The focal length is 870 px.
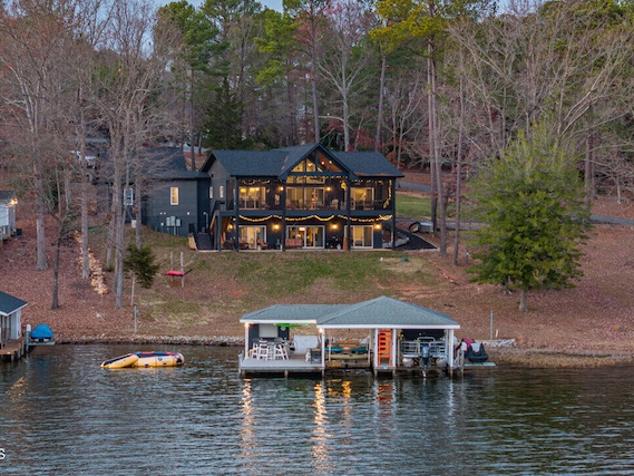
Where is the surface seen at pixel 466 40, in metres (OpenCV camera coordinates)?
(10.05, -13.28, 58.27)

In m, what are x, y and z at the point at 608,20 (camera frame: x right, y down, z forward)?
(24.36, -18.13, 72.14)

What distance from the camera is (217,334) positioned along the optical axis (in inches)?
1880

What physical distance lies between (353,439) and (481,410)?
6.42 meters

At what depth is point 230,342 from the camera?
153 feet

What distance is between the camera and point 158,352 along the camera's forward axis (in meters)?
41.7

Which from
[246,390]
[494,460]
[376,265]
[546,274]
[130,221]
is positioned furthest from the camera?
[130,221]

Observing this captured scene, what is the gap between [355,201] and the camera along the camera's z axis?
2669 inches

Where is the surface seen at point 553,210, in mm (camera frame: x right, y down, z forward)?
(13723, -1618, 50248)

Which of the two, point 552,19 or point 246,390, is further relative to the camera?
point 552,19

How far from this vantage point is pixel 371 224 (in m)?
67.9

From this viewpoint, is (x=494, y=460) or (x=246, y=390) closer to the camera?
(x=494, y=460)

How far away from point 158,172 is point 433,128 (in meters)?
22.5

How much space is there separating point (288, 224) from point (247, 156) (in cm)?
624

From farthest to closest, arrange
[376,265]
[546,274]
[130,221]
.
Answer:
1. [130,221]
2. [376,265]
3. [546,274]

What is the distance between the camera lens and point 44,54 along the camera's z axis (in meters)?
54.3

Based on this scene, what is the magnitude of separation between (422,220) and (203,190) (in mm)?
19840

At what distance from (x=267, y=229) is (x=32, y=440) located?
39639 mm

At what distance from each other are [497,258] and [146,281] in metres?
21.2

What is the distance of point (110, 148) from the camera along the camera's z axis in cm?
6013

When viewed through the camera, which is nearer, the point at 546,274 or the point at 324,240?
the point at 546,274

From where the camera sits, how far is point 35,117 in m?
54.3

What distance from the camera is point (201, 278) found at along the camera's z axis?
58400 mm
